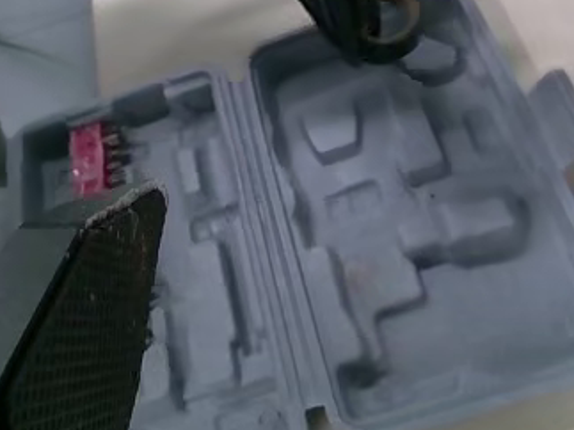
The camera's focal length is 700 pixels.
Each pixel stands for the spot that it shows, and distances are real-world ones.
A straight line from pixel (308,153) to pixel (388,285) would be 7.8 centimeters long.
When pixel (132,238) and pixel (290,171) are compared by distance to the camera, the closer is pixel (132,238).
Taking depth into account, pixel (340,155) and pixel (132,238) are 24.0 centimeters apart.
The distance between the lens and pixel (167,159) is 35.6 centimeters.
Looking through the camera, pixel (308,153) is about 33.3 centimeters away.
